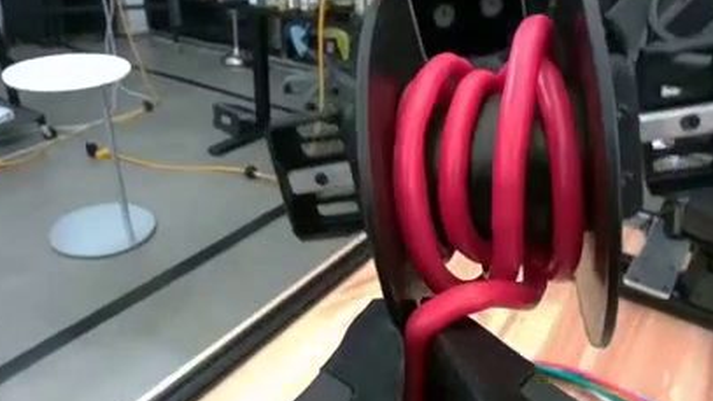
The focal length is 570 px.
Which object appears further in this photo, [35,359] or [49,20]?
[49,20]

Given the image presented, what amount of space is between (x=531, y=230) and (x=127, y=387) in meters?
1.71

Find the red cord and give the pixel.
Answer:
(489, 144)

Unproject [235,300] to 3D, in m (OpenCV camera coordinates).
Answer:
(-0.422, 0.349, 1.954)

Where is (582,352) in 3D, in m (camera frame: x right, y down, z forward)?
(0.240, 0.162, 0.599)

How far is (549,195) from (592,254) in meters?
0.01

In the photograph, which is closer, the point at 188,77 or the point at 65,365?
the point at 65,365

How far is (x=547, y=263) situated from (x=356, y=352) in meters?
0.04

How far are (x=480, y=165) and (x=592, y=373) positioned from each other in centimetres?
55.0

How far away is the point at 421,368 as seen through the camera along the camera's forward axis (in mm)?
88

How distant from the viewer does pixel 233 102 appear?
381.1 cm

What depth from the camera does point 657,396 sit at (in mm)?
548

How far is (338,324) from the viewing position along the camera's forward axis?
2.037 ft

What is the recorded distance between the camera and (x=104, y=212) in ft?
7.90

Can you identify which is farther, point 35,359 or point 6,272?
point 6,272

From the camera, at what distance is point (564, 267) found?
0.10 metres

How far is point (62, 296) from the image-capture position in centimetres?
192.4

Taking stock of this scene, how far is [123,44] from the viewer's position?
4830mm
